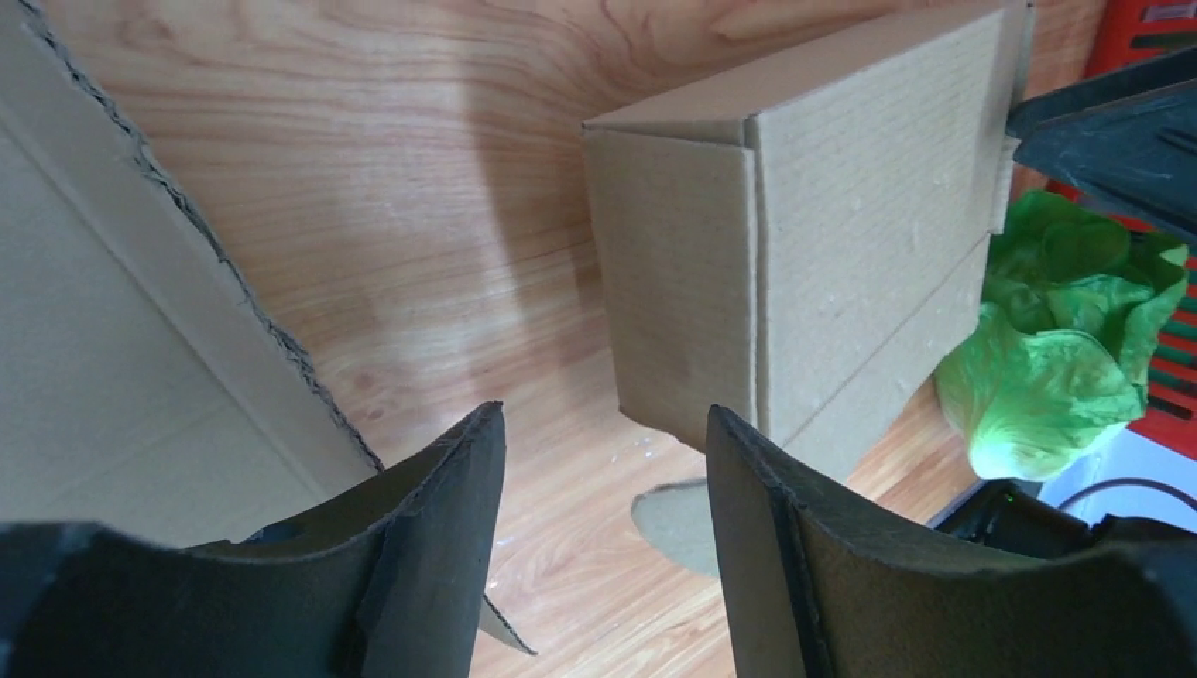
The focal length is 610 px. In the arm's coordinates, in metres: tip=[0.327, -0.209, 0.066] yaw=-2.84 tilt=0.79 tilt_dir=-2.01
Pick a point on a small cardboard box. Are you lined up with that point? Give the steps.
Small cardboard box: at (799, 182)
Where the gripper would land if lowered straight down: (500, 347)
Gap right in the image ≈ 0.040 m
Gap up in the image ≈ 0.056 m
Image right, in the arm's axes = (cos(yaw), sin(yaw)) = (cos(-2.84), sin(-2.84)) = (-0.955, -0.297)
Image up, in the arm's axes = (-sin(yaw), cos(yaw)) = (0.297, -0.955)
Move = gap right * image right + gap up * image up = 0.040 * (-0.955, -0.297) + 0.056 * (0.297, -0.955) = (-0.022, -0.065) m
New position = tip + move = (0.327, -0.209) + (-0.022, -0.065) = (0.305, -0.274) m
Length of the move = sqrt((-0.022)^2 + (-0.065)^2) = 0.069 m
Lined up (within 0.02 m)? 0.069 >= 0.02, so no
